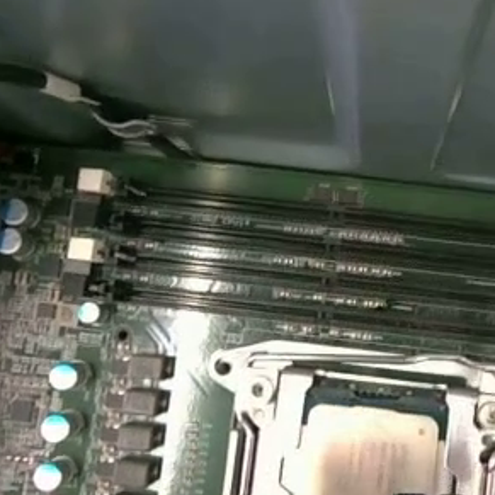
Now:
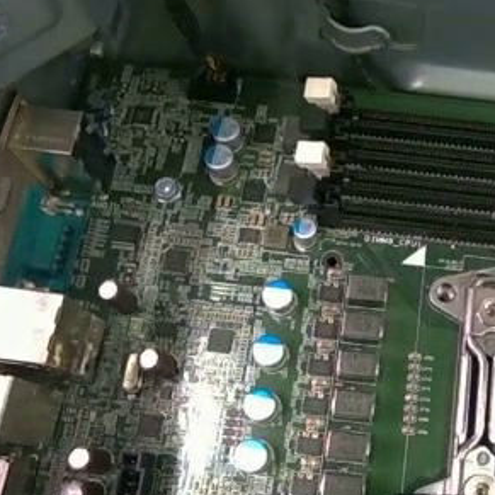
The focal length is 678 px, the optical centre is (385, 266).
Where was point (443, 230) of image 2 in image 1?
[224, 305]
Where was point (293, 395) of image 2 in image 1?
[86, 459]
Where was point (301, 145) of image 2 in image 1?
[74, 242]
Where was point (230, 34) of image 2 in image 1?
[7, 122]
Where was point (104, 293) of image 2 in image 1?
out of view
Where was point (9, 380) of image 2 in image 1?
out of view
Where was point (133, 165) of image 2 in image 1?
out of view
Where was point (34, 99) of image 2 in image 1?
out of view
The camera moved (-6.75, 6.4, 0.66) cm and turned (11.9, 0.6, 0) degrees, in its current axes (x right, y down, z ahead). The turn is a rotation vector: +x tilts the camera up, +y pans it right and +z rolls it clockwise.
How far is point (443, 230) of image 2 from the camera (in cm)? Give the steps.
In image 1: (224, 305)
Lens distortion: small
Corrected for the turn = (224, 305) rotated by (-11.9, -0.6, 0) degrees = (211, 450)
Parallax in x = 211 - 443 = -232 px
Pixels from centre = 211 - 385 = -174 px
Depth = (focal length * move right - pixels from centre * move ahead) / parallax = (678 * (-6.75) - (-174) * 0.66) / (-232) = (-4576.5 - (-114.84)) / (-232) = -4461.66 / (-232) = 19.2 cm
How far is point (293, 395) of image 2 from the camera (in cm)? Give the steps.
In image 1: (86, 459)
Lens distortion: small
Corrected for the turn = (86, 459) rotated by (-11.9, -0.6, 0) degrees = (51, 625)
Parallax in x = 51 - 293 = -242 px
Pixels from centre = 51 - 385 = -334 px
Depth = (focal length * move right - pixels from centre * move ahead) / parallax = (678 * (-6.75) - (-334) * 0.66) / (-242) = (-4576.5 - (-220.44)) / (-242) = -4356.06 / (-242) = 18.0 cm
